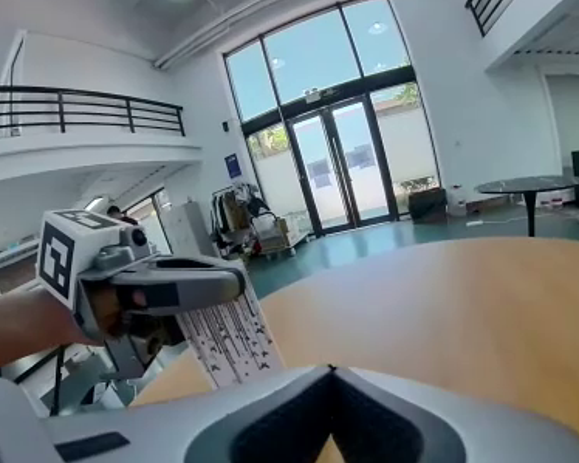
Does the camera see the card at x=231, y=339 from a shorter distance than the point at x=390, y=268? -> yes
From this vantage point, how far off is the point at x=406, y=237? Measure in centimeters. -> about 289.8 cm
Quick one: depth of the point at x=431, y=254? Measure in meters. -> about 0.473 m
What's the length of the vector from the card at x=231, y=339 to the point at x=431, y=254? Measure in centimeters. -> about 47.1 cm
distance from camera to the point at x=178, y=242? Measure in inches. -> about 191.0 in
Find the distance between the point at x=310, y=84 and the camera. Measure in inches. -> about 152.5 in
